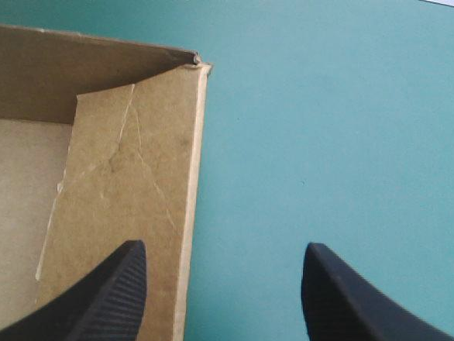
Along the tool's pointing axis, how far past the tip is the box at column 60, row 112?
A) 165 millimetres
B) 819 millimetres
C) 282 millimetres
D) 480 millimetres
A
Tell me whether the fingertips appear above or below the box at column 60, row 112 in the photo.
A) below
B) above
A
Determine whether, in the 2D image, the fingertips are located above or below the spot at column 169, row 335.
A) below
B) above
B
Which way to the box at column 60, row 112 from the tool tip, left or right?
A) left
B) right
A
